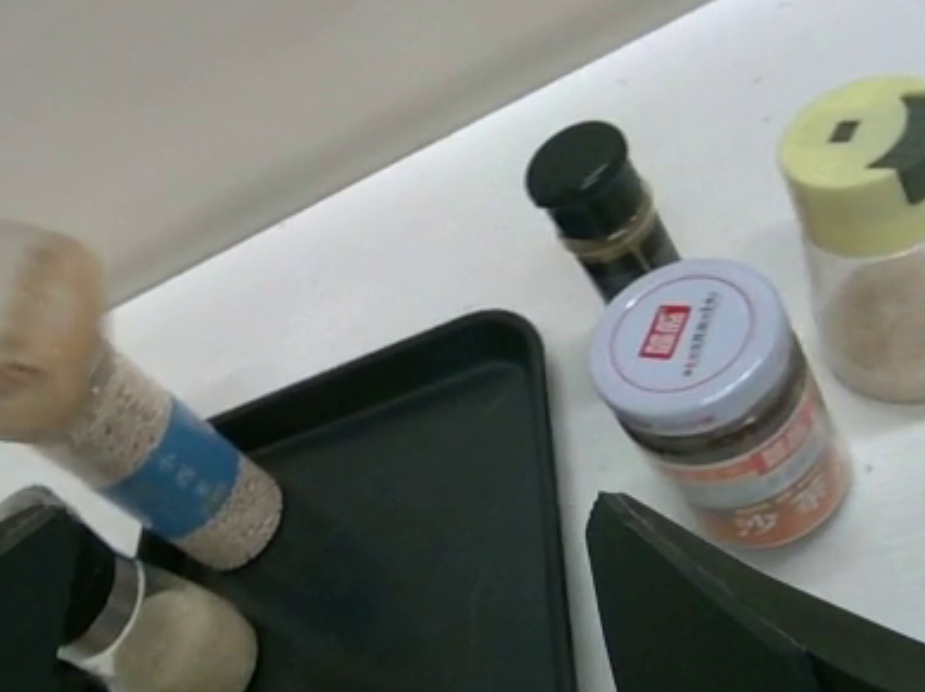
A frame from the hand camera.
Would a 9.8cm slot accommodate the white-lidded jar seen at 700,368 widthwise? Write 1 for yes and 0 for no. 1
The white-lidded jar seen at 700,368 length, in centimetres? 10.5cm
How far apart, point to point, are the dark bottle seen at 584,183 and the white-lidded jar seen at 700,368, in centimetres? 9.7cm
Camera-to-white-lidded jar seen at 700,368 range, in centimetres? 27.9cm
